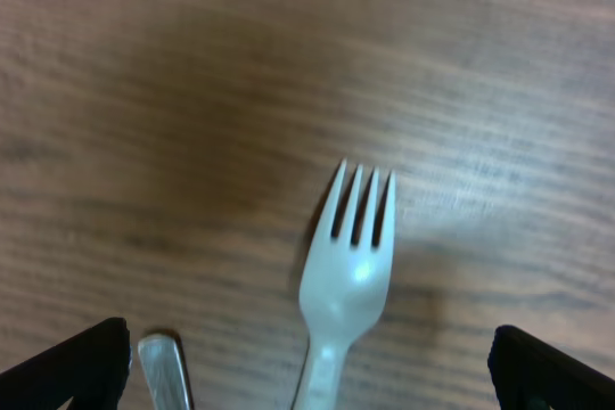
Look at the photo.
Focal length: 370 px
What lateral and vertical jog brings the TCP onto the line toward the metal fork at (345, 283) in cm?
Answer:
right by 1.1 centimeters; up by 0.2 centimeters
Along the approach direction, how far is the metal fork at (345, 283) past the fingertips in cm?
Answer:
approximately 2.0 centimeters
